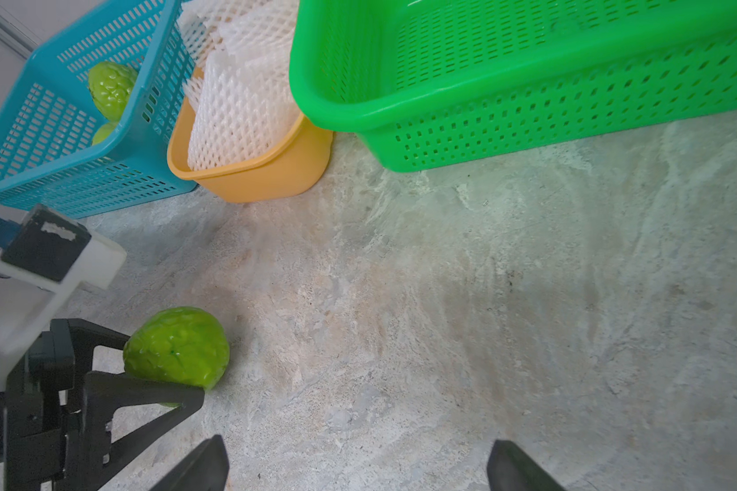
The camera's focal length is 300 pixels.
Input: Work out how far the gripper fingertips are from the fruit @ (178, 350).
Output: Looks like 19.8 centimetres.
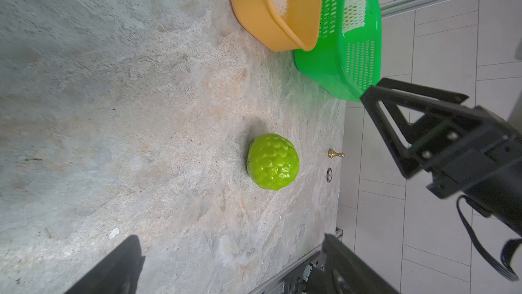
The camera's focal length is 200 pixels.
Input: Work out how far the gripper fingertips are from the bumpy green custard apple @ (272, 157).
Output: Looks like 17.1 centimetres.
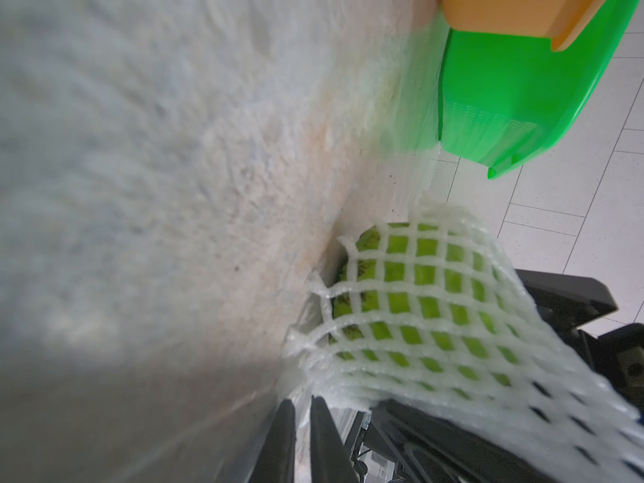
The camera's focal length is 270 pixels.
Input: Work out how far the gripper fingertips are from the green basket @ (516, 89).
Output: Looks like 25.3 centimetres.
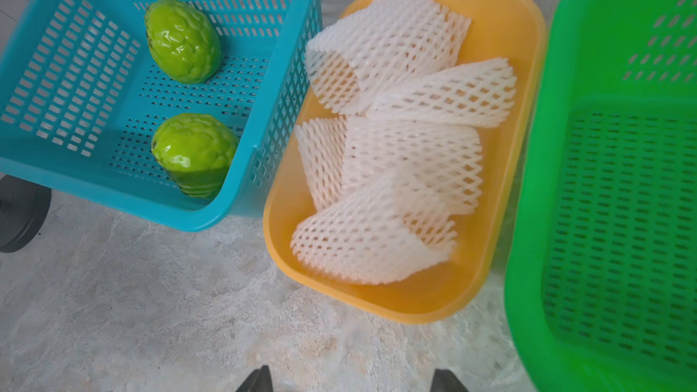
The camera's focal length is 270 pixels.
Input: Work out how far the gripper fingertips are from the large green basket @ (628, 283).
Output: Looks like 22.3 centimetres.
